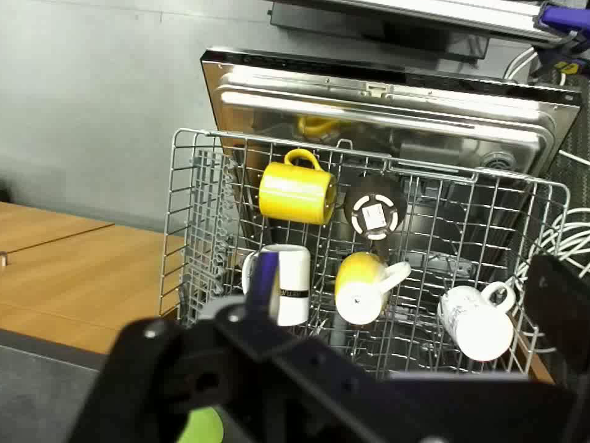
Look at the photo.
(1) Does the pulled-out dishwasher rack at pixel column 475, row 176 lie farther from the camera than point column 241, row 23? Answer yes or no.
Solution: No
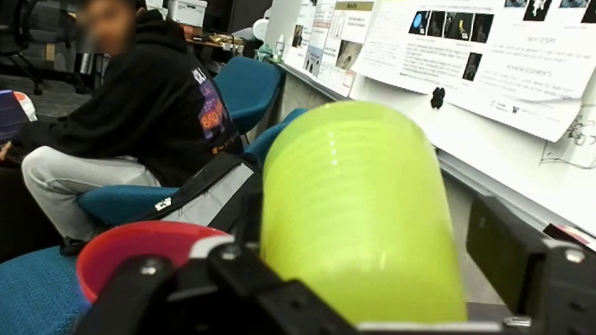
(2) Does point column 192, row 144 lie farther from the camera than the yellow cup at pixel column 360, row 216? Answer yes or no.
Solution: Yes
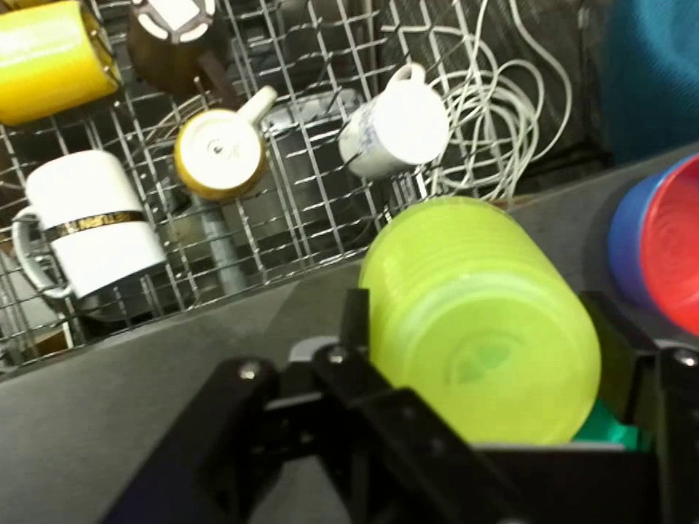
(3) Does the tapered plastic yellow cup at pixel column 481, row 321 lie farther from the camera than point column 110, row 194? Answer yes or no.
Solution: No
